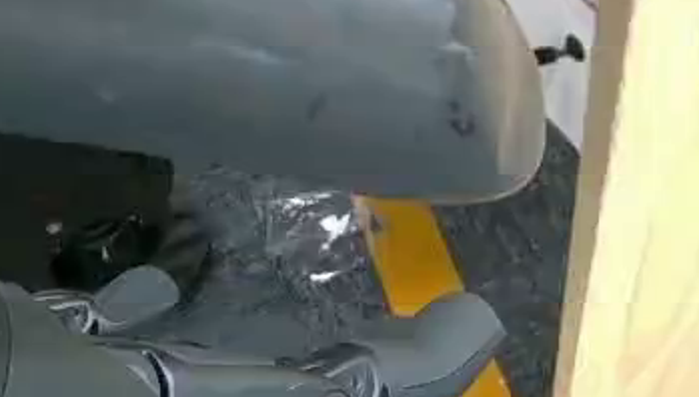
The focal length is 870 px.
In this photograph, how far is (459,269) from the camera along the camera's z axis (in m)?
0.72

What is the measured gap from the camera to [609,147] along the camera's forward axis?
0.777 ft

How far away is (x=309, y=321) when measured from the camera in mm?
717

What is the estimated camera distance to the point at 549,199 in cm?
74.7

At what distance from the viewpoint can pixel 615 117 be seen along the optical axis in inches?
8.84

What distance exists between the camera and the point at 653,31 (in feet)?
0.65

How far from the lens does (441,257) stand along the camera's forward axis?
2.400ft

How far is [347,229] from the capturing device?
2.476 feet

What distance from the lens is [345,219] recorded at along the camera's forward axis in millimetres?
760
